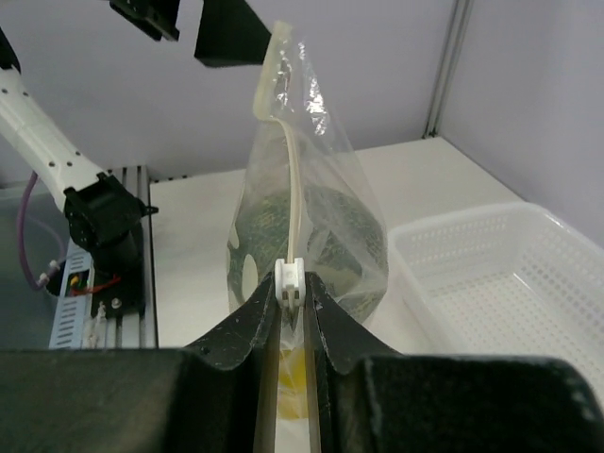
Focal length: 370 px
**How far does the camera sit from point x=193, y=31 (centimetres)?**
Roughly 68.1 cm from the viewpoint.

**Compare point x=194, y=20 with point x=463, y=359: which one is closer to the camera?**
It's point x=463, y=359.

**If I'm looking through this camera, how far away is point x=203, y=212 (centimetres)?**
Around 69.0 cm.

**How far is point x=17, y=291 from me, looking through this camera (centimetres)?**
54.3 cm from the camera.

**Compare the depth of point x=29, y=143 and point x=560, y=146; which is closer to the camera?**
Point x=29, y=143 is in front.

